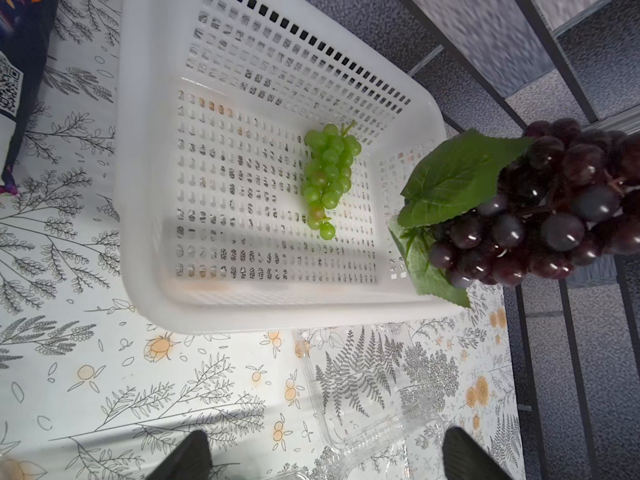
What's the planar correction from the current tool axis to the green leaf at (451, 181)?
right 7.7 cm, up 5.0 cm
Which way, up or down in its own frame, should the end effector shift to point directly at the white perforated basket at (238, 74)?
up
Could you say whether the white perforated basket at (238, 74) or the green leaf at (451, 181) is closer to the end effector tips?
the green leaf
